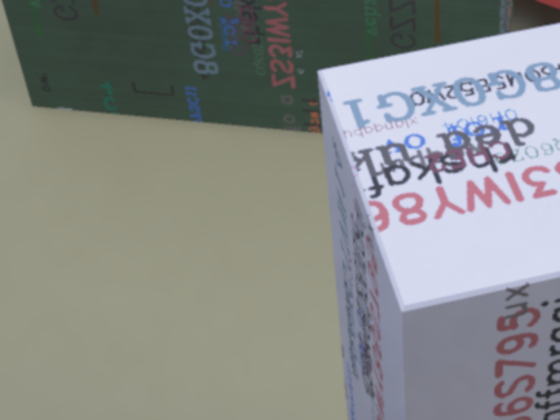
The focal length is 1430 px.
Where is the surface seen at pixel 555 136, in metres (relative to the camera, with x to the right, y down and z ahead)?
(0.057, -0.015, 0.295)

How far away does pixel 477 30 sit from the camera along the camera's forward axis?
0.53m

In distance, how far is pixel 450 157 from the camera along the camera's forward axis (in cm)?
29.3

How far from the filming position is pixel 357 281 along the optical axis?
32.3 centimetres

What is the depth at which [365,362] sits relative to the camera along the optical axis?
0.34m

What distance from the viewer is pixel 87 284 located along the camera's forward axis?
54.6 centimetres

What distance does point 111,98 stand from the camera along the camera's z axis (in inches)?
23.76

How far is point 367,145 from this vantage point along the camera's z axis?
29.8cm

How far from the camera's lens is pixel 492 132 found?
297mm

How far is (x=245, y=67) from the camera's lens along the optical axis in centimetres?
57.4
